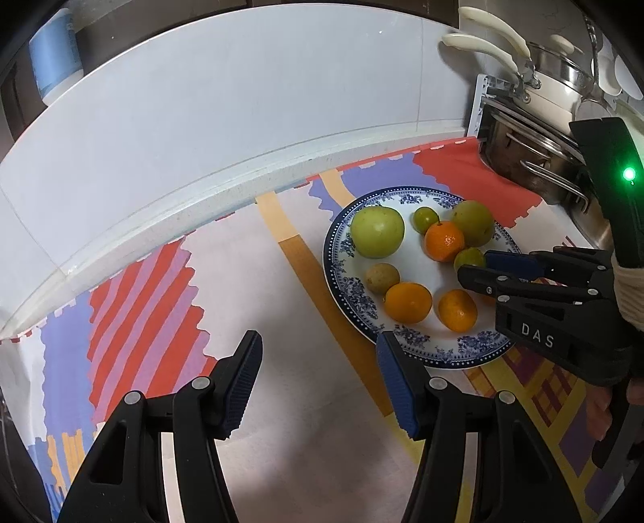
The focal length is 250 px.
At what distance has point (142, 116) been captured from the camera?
164 millimetres

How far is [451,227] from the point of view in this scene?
0.20m

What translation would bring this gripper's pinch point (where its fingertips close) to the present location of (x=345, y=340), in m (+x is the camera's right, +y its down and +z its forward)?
(0.021, 0.018, 0.059)

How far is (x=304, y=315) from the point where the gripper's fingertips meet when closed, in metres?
0.08

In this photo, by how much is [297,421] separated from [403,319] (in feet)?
0.36

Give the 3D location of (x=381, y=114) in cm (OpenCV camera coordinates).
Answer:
(8.9, -22.6, 29.1)

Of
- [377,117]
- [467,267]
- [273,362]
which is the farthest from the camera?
[377,117]

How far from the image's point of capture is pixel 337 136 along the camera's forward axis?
0.29m

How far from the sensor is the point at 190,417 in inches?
2.25

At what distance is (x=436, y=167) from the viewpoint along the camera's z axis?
0.33m

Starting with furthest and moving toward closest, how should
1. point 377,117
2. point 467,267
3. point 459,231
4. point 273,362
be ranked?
point 377,117
point 459,231
point 273,362
point 467,267

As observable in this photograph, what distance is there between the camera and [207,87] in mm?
180

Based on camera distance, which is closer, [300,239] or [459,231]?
[459,231]

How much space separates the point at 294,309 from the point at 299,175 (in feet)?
0.58

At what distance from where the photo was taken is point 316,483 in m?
0.12

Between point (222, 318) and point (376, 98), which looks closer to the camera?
point (222, 318)

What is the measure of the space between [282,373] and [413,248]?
17.1 centimetres

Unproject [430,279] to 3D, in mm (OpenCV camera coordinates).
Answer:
(104, 6, 213)

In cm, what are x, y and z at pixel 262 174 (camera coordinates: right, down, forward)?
(-6.8, -11.9, 27.4)

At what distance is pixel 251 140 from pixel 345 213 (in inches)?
5.49

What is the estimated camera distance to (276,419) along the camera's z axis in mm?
156

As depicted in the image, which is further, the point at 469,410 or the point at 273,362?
the point at 273,362

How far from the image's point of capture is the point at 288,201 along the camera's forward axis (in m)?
0.29

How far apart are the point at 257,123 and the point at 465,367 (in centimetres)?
31.1

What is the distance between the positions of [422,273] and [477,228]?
7.5cm

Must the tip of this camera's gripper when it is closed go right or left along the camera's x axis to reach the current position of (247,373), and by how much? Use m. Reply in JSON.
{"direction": "left", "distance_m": 0.029}

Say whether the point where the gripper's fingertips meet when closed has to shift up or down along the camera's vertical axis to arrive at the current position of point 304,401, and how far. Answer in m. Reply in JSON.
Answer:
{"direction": "down", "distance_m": 0.059}
